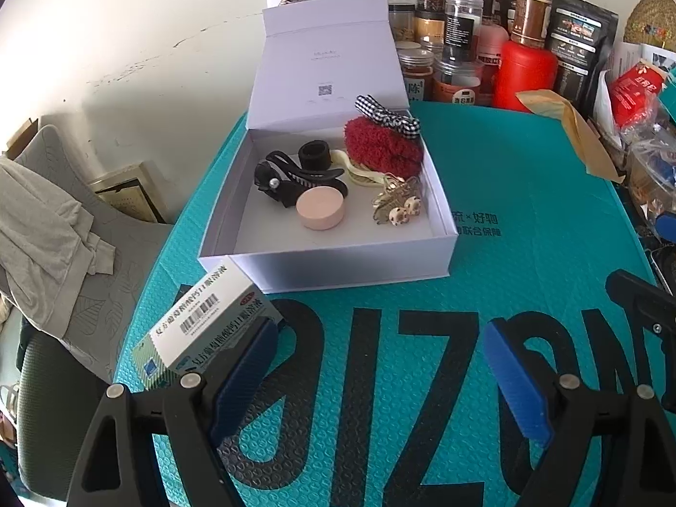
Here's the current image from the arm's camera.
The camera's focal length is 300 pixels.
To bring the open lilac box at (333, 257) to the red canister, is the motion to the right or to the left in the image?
Right.
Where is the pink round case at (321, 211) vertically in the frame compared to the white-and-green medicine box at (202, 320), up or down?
Up.
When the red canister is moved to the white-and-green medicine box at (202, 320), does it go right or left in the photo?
Left.
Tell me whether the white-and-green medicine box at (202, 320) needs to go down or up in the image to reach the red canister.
Up.
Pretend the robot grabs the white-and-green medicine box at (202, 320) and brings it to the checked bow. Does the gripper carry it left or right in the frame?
Right.
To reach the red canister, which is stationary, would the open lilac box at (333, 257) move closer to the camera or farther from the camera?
Farther.
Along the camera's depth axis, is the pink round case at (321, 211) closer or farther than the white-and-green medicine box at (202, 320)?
Farther.
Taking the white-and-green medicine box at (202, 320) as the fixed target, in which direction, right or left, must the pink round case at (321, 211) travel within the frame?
Left.
